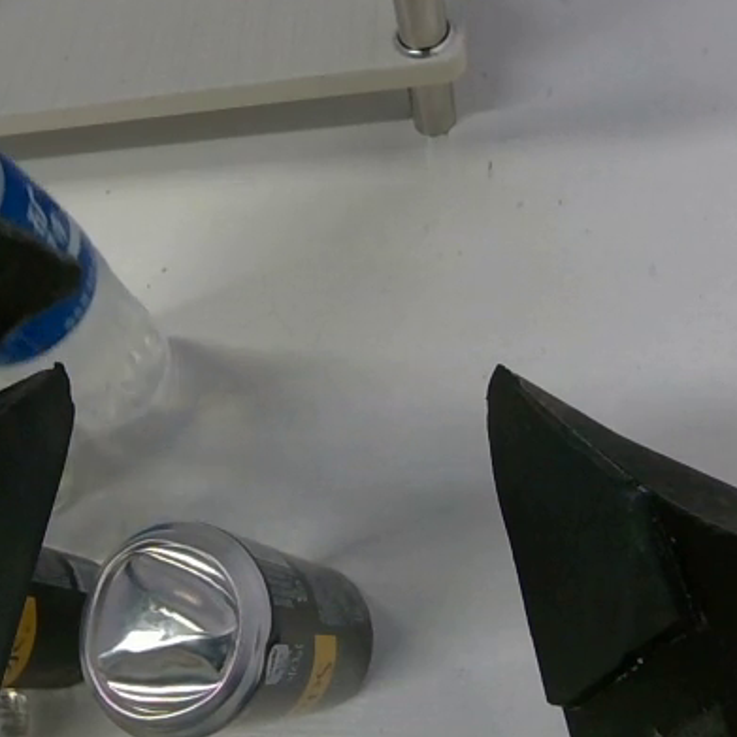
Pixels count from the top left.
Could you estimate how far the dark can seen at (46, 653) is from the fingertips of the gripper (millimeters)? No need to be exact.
Around 205 mm
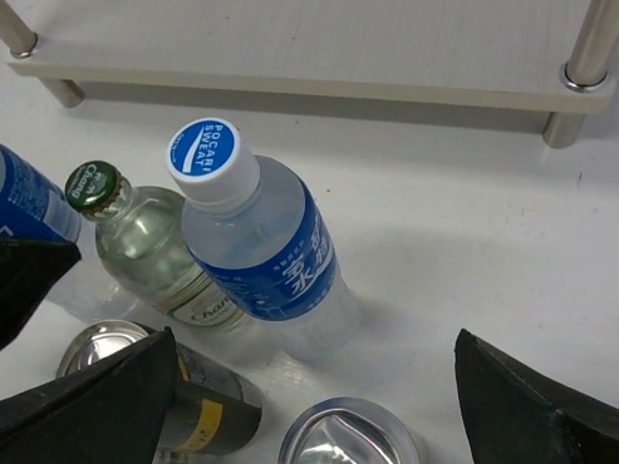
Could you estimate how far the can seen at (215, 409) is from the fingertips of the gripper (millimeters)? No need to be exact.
Around 138 mm
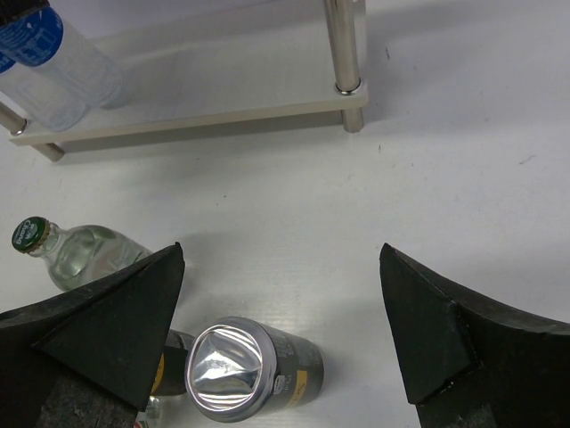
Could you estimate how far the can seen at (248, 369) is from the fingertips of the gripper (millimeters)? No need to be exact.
Around 79 mm
